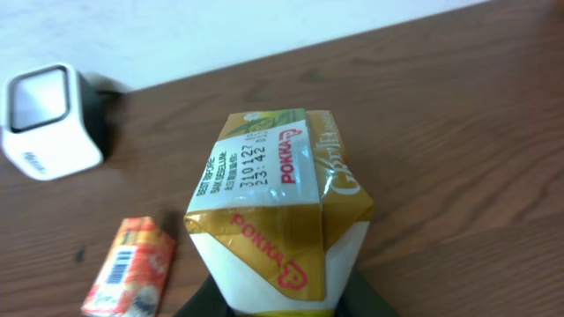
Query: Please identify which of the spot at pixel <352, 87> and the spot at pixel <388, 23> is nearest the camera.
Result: The spot at pixel <352, 87>.
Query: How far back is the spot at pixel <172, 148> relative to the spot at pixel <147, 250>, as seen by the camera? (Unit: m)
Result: ~0.134 m.
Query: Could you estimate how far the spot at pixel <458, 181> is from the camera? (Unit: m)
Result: ~0.274 m.
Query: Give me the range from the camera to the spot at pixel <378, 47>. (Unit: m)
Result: ~0.439 m.
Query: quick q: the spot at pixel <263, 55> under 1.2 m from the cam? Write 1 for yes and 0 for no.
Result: 1
